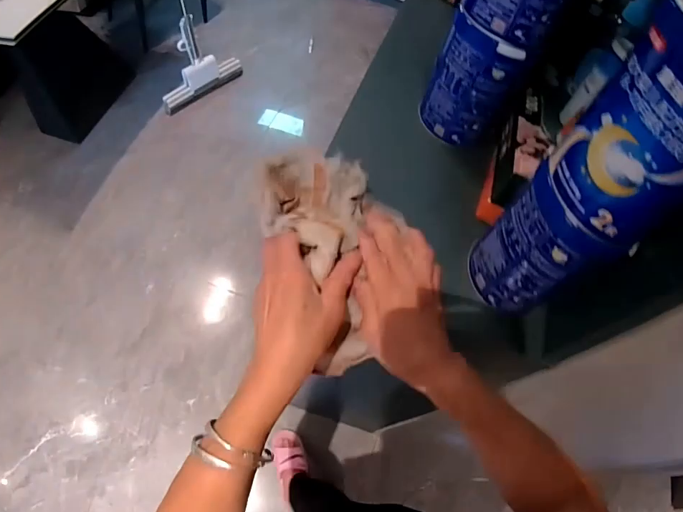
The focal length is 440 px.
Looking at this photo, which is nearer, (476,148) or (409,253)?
(409,253)

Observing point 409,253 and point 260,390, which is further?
point 409,253

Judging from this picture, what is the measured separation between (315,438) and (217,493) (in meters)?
0.983

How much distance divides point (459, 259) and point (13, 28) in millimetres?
1170

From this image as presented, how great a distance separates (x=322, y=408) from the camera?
48.11 inches

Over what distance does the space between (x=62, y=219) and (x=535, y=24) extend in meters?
1.558

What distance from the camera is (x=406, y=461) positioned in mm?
1171

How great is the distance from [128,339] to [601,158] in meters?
1.362

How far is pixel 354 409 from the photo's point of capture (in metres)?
1.176

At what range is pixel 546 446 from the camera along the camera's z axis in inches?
12.94

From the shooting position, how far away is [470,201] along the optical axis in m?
0.483

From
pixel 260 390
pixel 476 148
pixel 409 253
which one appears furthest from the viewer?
pixel 476 148

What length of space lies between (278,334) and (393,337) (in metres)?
0.094

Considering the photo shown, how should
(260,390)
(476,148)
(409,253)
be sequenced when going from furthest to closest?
1. (476,148)
2. (409,253)
3. (260,390)

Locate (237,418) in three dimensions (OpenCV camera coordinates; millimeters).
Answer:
(-79, 122, 311)

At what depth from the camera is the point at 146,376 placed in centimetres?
120.3

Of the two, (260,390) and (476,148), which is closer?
(260,390)

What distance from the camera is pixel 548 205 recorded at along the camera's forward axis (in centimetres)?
30.3

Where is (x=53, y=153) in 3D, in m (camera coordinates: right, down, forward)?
(-1.133, -0.427, 1.446)

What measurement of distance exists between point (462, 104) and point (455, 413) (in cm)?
32.0

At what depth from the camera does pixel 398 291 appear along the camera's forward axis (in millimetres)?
357

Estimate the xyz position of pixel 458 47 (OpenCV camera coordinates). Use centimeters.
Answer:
(11.7, -21.4, 40.3)

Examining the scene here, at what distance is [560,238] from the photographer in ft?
0.985
